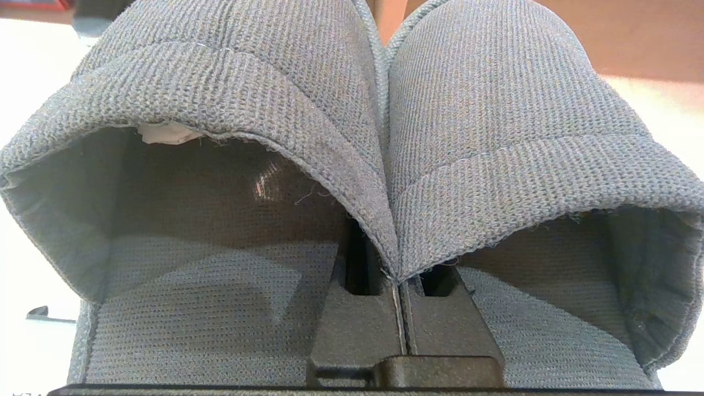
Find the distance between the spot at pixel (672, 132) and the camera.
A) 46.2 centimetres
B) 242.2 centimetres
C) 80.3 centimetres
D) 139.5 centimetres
C) 80.3 centimetres

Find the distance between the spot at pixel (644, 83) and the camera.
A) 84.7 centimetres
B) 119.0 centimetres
A) 84.7 centimetres

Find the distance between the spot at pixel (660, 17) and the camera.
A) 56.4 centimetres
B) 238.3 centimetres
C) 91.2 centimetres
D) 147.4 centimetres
C) 91.2 centimetres

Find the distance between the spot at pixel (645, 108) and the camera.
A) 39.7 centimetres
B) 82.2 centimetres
B) 82.2 centimetres

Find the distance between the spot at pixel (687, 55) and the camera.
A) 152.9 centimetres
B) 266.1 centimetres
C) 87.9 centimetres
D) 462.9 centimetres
C) 87.9 centimetres

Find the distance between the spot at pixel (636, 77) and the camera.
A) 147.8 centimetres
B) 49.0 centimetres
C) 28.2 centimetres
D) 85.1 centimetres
D) 85.1 centimetres

